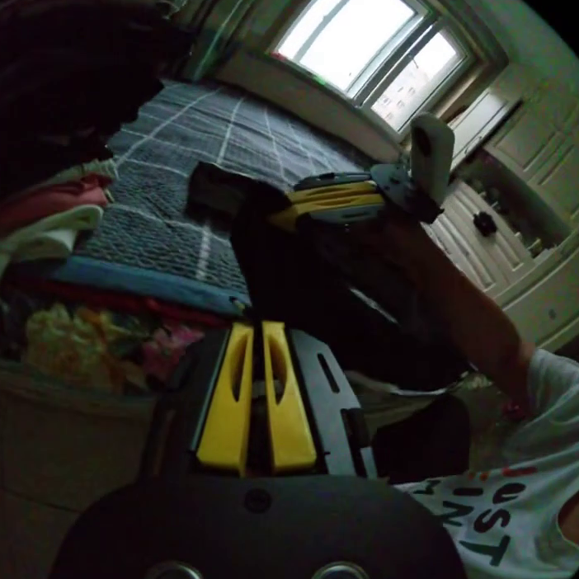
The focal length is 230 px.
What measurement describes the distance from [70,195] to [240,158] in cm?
61.2

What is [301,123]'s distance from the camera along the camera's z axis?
2.119 metres

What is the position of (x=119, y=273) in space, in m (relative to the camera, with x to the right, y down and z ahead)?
(-0.225, -0.029, 0.260)

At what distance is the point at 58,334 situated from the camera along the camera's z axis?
188 mm

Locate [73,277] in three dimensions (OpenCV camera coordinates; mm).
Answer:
(-272, -26, 218)

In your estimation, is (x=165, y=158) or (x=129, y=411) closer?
(x=129, y=411)

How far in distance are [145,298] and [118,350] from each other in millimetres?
76

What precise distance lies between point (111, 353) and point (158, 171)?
1.427ft

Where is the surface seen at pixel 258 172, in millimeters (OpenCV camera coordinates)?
(-93, -391, 729)

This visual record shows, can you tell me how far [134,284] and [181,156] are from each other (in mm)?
479

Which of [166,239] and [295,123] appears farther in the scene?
[295,123]

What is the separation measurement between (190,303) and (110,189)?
301 millimetres

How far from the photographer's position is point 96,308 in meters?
0.227

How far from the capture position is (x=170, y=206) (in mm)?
400

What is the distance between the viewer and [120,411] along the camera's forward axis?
219 millimetres

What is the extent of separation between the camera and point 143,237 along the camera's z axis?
0.321m

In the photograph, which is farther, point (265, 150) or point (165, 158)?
point (265, 150)

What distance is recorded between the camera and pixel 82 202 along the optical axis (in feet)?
0.795

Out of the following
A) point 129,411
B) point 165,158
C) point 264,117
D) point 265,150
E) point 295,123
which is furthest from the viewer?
point 295,123

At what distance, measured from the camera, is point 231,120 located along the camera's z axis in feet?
3.400

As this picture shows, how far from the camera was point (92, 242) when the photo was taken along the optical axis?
26.1cm

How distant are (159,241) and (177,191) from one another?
17.2 centimetres

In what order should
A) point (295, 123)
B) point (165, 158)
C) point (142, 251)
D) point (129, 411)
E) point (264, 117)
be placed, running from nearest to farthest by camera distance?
point (129, 411) → point (142, 251) → point (165, 158) → point (264, 117) → point (295, 123)
